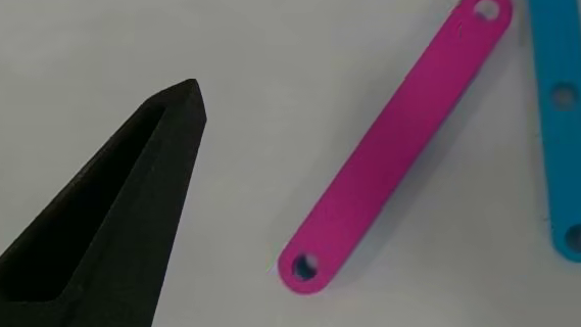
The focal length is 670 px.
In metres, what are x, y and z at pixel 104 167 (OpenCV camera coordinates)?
(-0.028, 0.000, 0.108)

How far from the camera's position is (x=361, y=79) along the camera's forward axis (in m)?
0.253

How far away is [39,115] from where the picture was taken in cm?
28.7

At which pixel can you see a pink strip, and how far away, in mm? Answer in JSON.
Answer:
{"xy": [397, 136], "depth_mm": 231}

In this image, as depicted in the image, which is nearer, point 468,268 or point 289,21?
point 468,268

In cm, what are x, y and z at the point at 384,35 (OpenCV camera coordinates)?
(3.7, -5.0, 25.4)

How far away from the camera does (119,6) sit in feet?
0.945

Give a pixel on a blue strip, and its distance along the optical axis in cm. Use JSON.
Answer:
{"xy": [563, 99], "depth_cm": 22.6}

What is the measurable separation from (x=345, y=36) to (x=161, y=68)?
0.076m

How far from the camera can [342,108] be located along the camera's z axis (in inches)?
9.99

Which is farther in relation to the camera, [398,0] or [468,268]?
[398,0]

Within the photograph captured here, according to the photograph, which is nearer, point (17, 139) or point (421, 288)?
point (421, 288)

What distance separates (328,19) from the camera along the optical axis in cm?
26.2

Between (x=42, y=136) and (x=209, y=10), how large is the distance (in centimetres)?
8.3

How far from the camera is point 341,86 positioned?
255 millimetres

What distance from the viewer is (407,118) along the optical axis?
0.231 metres

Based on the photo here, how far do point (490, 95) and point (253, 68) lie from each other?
9.3cm

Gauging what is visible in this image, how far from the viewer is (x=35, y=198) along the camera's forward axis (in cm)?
28.1

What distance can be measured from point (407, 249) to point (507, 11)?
93 millimetres
